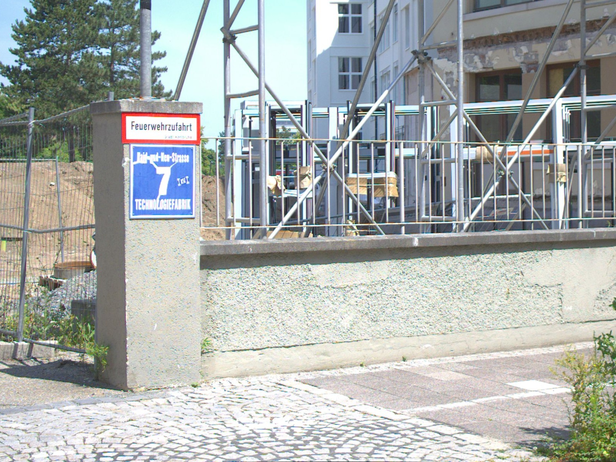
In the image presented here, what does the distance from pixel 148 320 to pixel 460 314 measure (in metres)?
2.78

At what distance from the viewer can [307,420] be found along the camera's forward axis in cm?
825

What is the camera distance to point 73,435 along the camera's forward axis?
770 cm

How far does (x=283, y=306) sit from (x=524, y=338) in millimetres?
2386

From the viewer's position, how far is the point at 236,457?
716 centimetres

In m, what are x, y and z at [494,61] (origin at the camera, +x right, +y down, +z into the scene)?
(5.20, -4.71, 36.72)

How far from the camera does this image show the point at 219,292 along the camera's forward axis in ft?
30.8

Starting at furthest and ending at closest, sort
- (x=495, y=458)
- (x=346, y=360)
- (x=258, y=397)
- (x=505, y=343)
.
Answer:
(x=505, y=343) > (x=346, y=360) > (x=258, y=397) > (x=495, y=458)

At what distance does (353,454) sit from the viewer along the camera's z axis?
731 centimetres

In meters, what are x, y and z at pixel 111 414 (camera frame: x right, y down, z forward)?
(-1.24, 1.15, 8.36)

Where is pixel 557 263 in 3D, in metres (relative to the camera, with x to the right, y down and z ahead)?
(2.10, 0.27, 11.07)

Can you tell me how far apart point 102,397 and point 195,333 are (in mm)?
774

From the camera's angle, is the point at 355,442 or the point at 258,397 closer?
the point at 355,442

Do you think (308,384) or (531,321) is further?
(531,321)

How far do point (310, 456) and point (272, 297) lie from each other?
8.06 feet

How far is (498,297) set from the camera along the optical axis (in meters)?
10.7

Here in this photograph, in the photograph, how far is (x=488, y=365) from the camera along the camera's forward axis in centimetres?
1029

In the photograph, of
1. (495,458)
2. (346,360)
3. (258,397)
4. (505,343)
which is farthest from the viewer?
(505,343)

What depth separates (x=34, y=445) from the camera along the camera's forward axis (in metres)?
7.49

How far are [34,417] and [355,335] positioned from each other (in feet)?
8.90

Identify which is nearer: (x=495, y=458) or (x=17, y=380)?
(x=495, y=458)

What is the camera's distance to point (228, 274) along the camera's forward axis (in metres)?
9.39

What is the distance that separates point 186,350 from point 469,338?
103 inches
